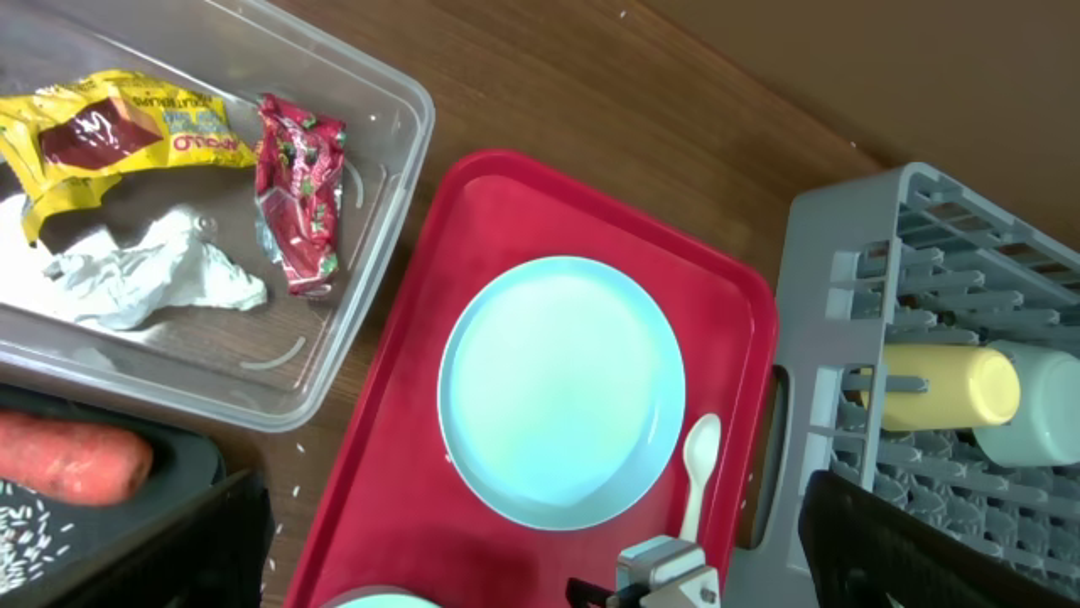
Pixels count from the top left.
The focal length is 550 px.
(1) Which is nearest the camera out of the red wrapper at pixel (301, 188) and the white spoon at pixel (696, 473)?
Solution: The red wrapper.
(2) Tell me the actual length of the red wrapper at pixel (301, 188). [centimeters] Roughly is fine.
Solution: Roughly 11 cm.
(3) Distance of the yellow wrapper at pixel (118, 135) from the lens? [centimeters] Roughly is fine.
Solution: Roughly 27 cm.
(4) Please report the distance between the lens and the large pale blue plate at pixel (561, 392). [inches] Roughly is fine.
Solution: Roughly 15 in.
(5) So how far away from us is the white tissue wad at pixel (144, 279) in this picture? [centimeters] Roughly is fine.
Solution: Roughly 29 cm.
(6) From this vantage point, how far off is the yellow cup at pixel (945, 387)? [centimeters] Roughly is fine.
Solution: Roughly 41 cm.
